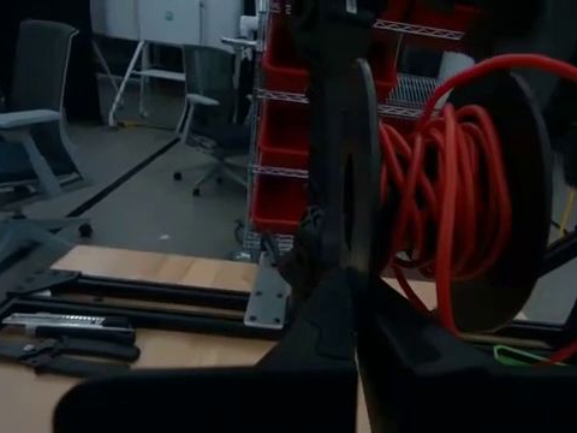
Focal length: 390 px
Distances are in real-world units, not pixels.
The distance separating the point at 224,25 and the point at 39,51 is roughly 284cm.
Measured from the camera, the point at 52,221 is 210cm away.
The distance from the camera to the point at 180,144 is 397cm.
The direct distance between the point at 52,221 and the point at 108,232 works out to 27cm.
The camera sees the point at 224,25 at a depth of 426cm.
